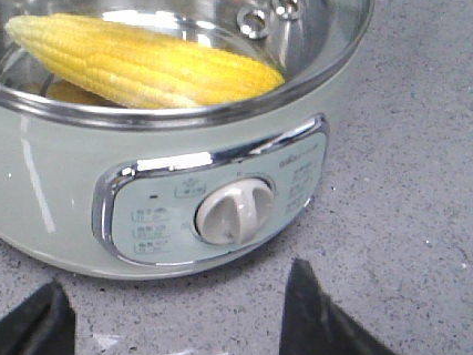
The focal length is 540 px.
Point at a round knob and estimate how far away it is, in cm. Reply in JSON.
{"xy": [237, 209], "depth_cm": 24.2}
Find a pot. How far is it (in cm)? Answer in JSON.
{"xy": [114, 192], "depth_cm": 23.2}
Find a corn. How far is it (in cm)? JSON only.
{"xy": [136, 67], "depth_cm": 30.4}
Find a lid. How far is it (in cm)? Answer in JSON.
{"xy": [296, 14], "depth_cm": 31.6}
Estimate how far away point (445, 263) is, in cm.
33.7
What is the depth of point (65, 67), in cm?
32.0
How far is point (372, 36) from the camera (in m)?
0.494
